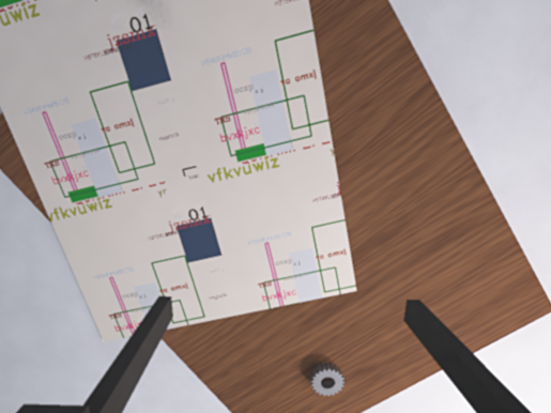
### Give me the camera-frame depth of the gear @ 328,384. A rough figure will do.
24 cm from the camera.

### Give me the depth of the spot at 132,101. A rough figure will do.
19 cm from the camera.

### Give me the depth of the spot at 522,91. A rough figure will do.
21 cm from the camera.

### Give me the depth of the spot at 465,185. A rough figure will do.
21 cm from the camera.

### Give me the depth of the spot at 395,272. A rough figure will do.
23 cm from the camera.

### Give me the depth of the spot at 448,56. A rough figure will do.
20 cm from the camera.

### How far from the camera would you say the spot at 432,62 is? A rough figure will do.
It's about 20 cm away.

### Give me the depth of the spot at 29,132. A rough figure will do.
I'd say 19 cm.

